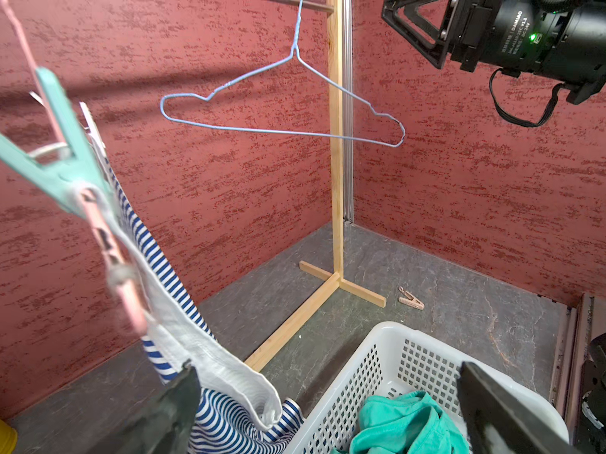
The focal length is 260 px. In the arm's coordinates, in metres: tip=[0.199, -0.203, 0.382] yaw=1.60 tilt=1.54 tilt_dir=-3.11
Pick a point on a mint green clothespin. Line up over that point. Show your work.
Mint green clothespin: pixel (66, 176)
Going straight down, the gripper lands: below the picture
Gap right in the picture ≈ -0.102 m
Gap up in the picture ≈ 0.040 m
Picture right, in the arm's axes = (cos(yaw), sin(yaw)) = (cos(1.60), sin(1.60)) = (-0.029, 1.000)
Picture up, in the arm's axes = (-sin(yaw), cos(yaw)) = (-1.000, -0.029)
Move = gap right · picture right + gap up · picture up = -0.102 · (-0.029, 1.000) + 0.040 · (-1.000, -0.029) = (-0.037, -0.103) m
Target = tip + move = (0.199, -0.203) + (-0.037, -0.103) = (0.162, -0.306) m
Length of the move = √((-0.037)² + (-0.103)²) = 0.109 m
Already lined up (within 0.02 m)? 0.109 ≥ 0.02, so no
